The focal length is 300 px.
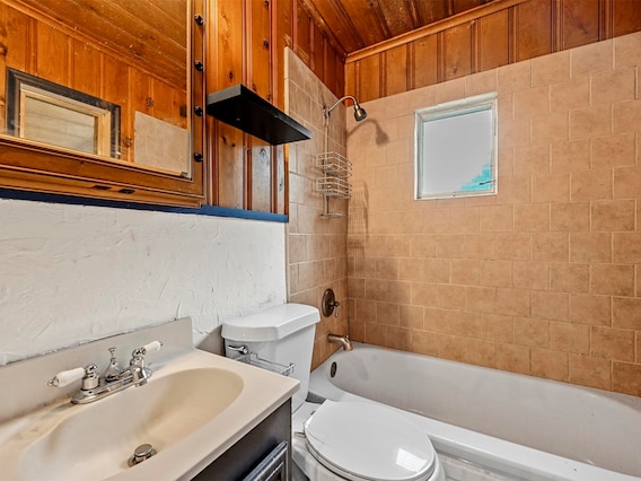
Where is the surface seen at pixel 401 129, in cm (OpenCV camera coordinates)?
(55, -77, 211)

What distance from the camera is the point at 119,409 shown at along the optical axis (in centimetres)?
75

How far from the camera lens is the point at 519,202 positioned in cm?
180

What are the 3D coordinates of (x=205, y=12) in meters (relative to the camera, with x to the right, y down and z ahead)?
(-0.44, -0.86, 1.11)

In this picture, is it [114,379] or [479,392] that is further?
[479,392]

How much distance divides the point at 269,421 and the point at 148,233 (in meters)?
0.66

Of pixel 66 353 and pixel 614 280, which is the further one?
pixel 614 280

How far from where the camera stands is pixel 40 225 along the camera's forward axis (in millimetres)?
691

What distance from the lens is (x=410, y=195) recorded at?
6.86ft

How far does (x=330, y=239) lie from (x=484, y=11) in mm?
1677

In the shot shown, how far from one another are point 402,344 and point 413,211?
93 cm

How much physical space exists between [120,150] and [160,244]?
0.30 meters

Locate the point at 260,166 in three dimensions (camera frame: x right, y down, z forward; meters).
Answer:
(-0.29, -0.35, 1.42)

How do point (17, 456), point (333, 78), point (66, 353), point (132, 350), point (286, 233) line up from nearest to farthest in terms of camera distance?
1. point (17, 456)
2. point (66, 353)
3. point (132, 350)
4. point (286, 233)
5. point (333, 78)

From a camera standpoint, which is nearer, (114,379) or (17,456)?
(17,456)

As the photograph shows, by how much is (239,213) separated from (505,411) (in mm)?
1852

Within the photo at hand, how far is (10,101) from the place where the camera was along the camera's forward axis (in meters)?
0.63

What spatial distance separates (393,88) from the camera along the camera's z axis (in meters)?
2.15

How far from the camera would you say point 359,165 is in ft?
7.37

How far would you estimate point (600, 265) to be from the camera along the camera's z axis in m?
1.65

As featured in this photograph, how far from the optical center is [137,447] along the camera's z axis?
2.47 feet

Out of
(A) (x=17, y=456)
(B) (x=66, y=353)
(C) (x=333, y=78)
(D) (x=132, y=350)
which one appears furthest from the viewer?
(C) (x=333, y=78)

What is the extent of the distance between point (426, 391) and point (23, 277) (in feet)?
6.83
